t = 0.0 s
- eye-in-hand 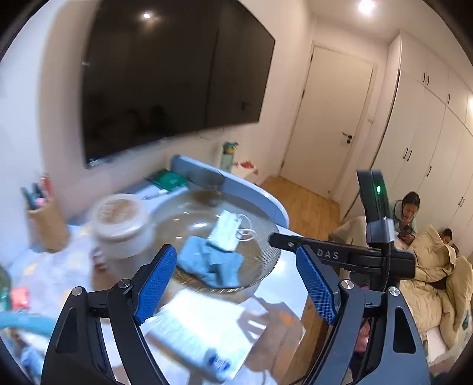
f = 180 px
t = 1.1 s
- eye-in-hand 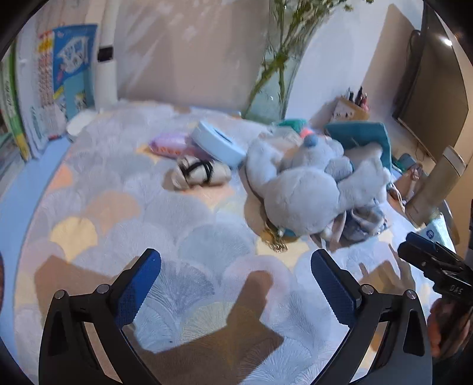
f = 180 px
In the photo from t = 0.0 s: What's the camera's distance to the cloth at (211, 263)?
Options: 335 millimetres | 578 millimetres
335 millimetres
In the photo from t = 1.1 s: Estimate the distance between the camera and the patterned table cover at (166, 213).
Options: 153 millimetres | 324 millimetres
153 millimetres
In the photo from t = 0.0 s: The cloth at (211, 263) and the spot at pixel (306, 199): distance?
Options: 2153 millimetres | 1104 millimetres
2153 millimetres
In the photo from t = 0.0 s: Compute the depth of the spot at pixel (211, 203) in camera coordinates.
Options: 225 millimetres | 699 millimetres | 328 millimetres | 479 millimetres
479 millimetres
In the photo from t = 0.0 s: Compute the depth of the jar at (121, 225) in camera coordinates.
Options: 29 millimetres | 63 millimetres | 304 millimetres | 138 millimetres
138 millimetres
